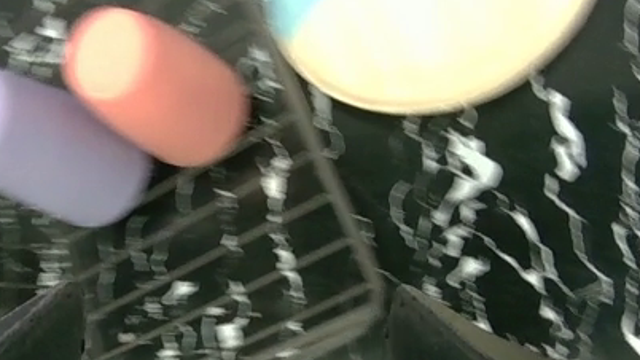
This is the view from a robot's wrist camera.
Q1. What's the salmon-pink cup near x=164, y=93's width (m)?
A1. 0.068m

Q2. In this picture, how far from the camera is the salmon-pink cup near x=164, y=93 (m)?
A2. 0.334m

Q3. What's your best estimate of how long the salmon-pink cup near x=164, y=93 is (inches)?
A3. 4.8in

